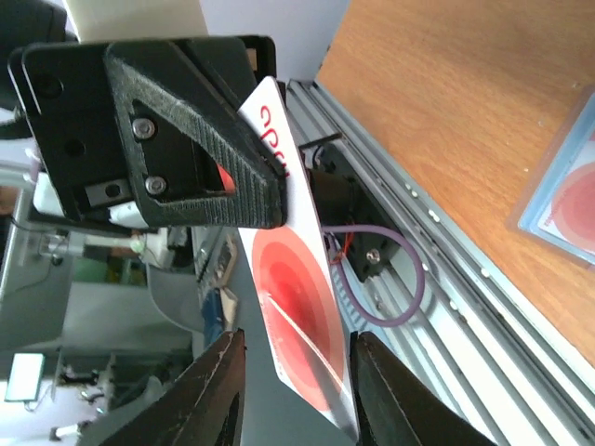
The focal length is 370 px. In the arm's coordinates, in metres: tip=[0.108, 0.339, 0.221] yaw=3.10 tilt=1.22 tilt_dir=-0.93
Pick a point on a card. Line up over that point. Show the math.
Card: at (288, 262)
Going straight down, the gripper lands at: (311, 350)
Error right in the image ≈ 0.004 m
Error up in the image ≈ 0.022 m
Image right, in the arm's axes = (cos(yaw), sin(yaw)) = (cos(3.10), sin(3.10)) = (-0.999, 0.042)
Image up, in the arm's axes = (-sin(yaw), cos(yaw)) = (-0.042, -0.999)
Move = error right · image right + error up · image up = 0.004 · (-0.999, 0.042) + 0.022 · (-0.042, -0.999) = (-0.005, -0.022) m
Goal = tip + move = (0.108, 0.339) + (-0.005, -0.022) = (0.103, 0.317) m
Length of the move = √((-0.005)² + (-0.022)²) = 0.023 m
Lined up to begin with (within 0.02 m)? 0.023 ≥ 0.02, so no
